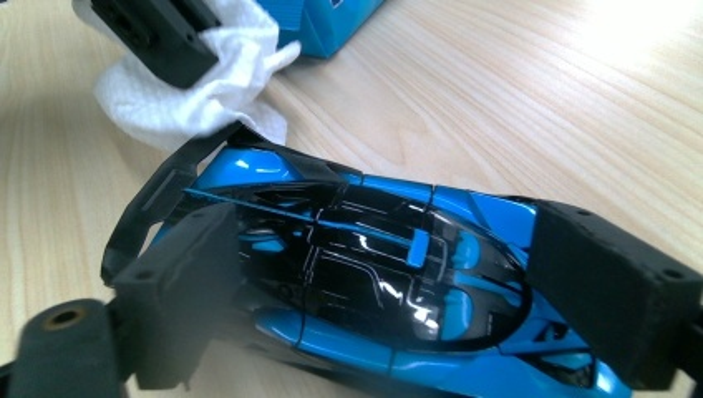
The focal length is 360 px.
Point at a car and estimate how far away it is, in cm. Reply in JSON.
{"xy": [387, 294], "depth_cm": 9.2}
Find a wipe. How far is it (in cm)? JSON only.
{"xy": [161, 113], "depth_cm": 12.9}
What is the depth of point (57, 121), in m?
0.196
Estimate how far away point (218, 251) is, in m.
0.076
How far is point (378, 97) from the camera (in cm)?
18.9
